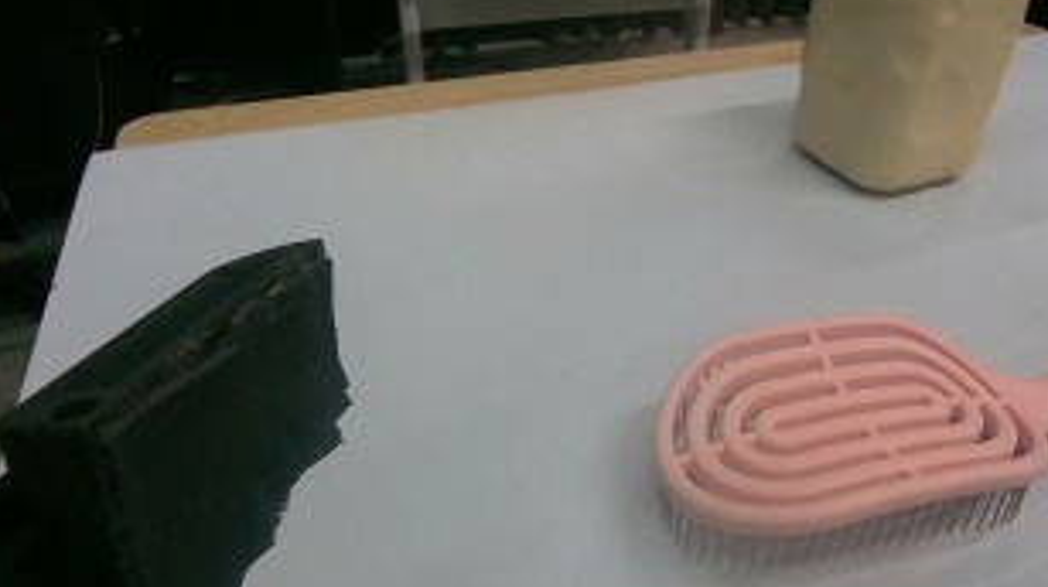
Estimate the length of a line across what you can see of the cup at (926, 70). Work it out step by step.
Physical size ≈ 9.7 cm
Endpoints: (807, 48), (998, 84)
Size in pixels = √((998 - 807)² + (84 - 48)²) = 194 px
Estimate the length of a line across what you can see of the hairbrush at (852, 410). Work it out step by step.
Physical size ≈ 7.1 cm
Endpoints: (839, 320), (874, 549)
Size in pixels = √((874 - 839)² + (549 - 320)²) = 232 px
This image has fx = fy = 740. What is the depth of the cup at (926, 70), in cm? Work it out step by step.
Depth = focal length · physical size / size in pixels = 740 · 9.7 / 194 = 37.0 cm
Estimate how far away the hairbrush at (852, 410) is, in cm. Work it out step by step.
Depth = focal length · physical size / size in pixels = 740 · 7.1 / 232 = 22.6 cm
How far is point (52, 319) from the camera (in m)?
0.282
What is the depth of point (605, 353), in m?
0.282
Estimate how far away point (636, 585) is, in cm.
20.4
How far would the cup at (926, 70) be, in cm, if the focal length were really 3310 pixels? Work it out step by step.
Depth = focal length · physical size / size in pixels = 3310 · 9.7 / 194 = 165.5 cm
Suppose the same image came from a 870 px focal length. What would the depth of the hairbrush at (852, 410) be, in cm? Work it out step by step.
Depth = focal length · physical size / size in pixels = 870 · 7.1 / 232 = 26.6 cm
